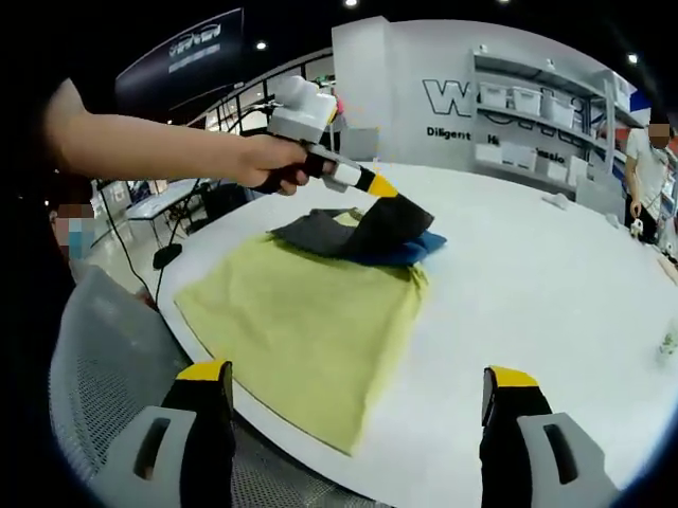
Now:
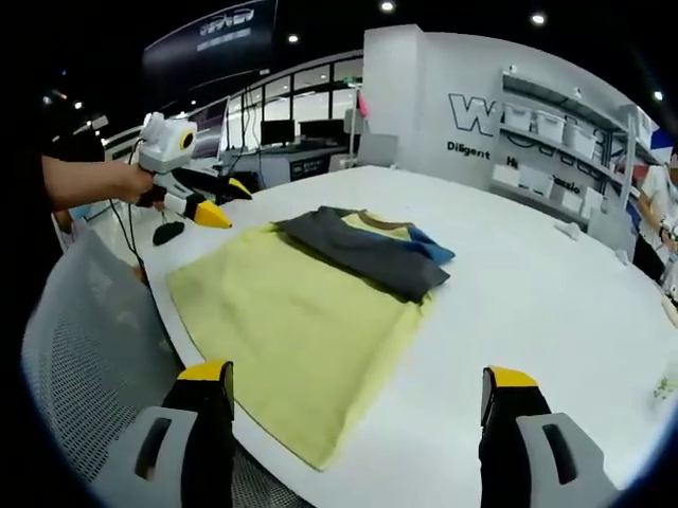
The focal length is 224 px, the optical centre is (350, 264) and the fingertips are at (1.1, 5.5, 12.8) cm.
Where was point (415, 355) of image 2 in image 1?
[420, 336]
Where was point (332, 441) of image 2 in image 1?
[356, 426]
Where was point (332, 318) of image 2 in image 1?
[337, 312]
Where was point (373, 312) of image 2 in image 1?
[375, 302]
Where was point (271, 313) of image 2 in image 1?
[280, 316]
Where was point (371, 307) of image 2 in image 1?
[372, 297]
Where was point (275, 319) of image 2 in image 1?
[285, 321]
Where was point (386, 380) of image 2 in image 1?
[396, 363]
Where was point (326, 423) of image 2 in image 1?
[347, 411]
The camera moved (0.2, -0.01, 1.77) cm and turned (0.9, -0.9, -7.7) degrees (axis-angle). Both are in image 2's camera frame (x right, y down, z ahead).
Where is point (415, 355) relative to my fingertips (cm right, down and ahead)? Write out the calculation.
Same point in image 1: (420, 336)
Lens distortion: small
With the camera's turn undone = (420, 336) rotated by (-0.9, 0.9, 7.7) degrees = (414, 349)
Parallax in y = 349 - 355 = -6 px, too small to triangulate
Depth by eye: about 20.8 cm
Right of the camera: about 6.6 cm
Down from the camera: about 9.2 cm
Offset = (right, down, depth) - fingertips = (6.6, 9.2, 20.8) - (1.1, 5.5, 12.8) = (5.5, 3.7, 8.0) cm
Between the fingers? no
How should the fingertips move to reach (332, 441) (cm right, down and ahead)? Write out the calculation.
Same point in image 1: (356, 426)
Lens distortion: too large to triangulate
Depth by eye: about 13.3 cm
Right of the camera: about -1.5 cm
Down from the camera: about 13.7 cm
Offset = (right, down, depth) - fingertips = (-1.5, 13.7, 13.3) - (1.1, 5.5, 12.8) = (-2.6, 8.2, 0.5) cm
Between the fingers? no
